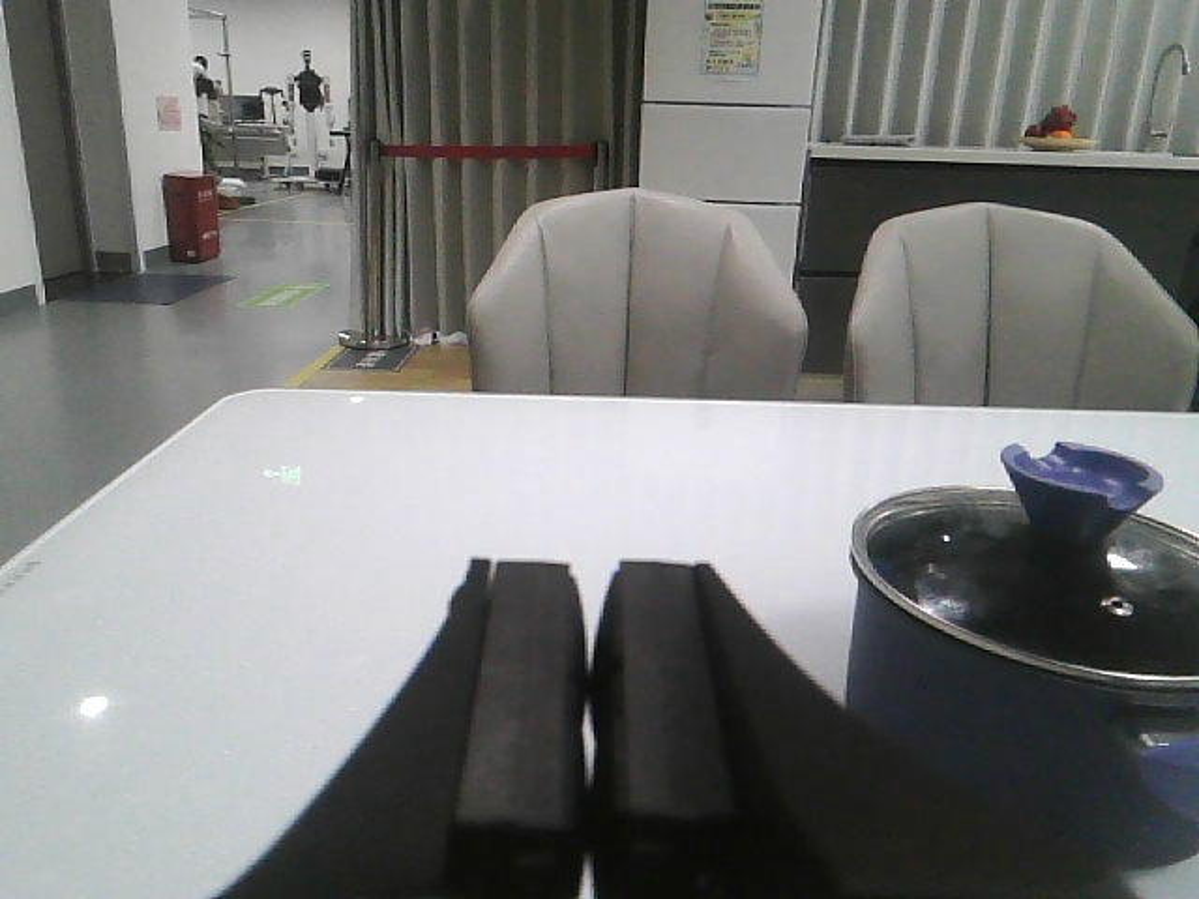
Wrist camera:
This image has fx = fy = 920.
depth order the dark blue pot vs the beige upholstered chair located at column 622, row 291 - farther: the beige upholstered chair
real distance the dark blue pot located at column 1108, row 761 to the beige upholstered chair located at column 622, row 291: 111.1 centimetres
